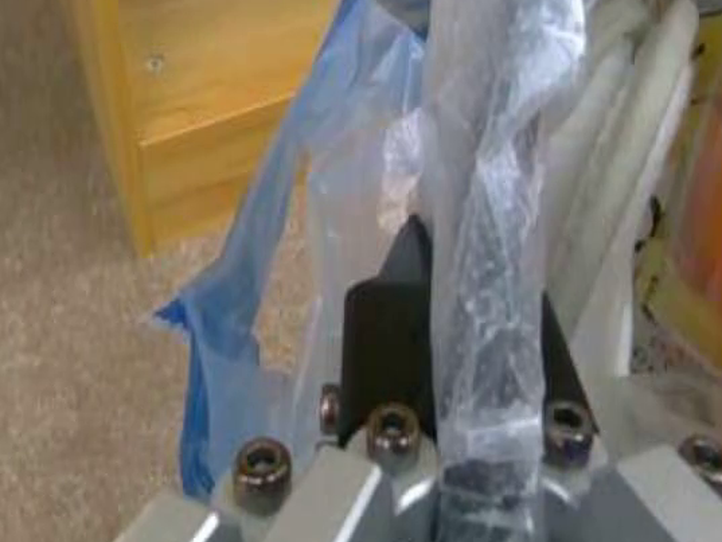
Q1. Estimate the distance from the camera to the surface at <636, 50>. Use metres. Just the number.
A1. 0.162

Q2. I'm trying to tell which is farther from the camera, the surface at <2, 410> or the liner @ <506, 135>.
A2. surface at <2, 410>

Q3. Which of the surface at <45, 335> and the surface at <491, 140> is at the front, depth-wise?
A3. surface at <491, 140>

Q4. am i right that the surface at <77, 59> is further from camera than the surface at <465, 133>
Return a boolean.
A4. true

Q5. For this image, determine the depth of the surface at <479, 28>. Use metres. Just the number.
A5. 0.110

